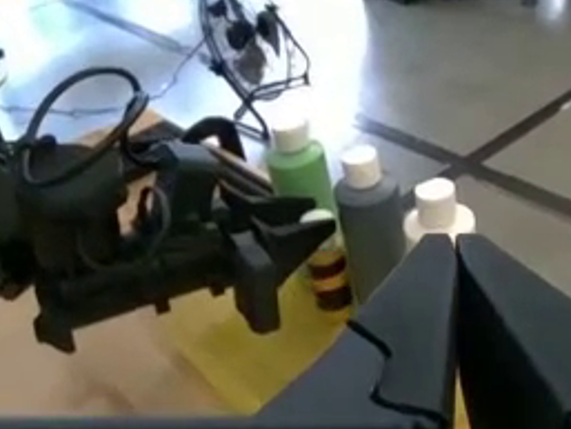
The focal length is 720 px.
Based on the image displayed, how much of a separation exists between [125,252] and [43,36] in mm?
3979

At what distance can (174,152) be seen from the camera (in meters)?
0.52

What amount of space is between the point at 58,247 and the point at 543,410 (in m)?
0.46

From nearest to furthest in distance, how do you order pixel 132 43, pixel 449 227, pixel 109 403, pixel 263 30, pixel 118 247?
1. pixel 449 227
2. pixel 118 247
3. pixel 109 403
4. pixel 263 30
5. pixel 132 43

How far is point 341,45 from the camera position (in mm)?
3339

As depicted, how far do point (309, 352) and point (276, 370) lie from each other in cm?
3.0

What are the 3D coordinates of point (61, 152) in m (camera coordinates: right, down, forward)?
(-0.143, -0.042, 0.495)

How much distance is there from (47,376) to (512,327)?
0.65 meters

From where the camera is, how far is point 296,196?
0.59m

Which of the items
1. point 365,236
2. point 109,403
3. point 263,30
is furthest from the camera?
point 263,30

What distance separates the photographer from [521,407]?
0.226 feet

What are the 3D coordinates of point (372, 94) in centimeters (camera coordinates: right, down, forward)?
(35.1, -48.1, 286.2)

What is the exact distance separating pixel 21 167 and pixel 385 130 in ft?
7.23

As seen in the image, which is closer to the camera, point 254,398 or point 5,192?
point 5,192

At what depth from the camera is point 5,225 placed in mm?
529

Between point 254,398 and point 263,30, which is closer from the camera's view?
point 254,398

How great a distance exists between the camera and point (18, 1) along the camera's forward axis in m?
4.87

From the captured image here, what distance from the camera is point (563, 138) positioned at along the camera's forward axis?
2.30 m

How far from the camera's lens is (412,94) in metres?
2.79

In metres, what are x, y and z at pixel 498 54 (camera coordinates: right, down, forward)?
(0.902, -0.675, 2.930)

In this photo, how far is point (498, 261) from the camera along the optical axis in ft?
0.30

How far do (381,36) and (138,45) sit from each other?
1.25 m
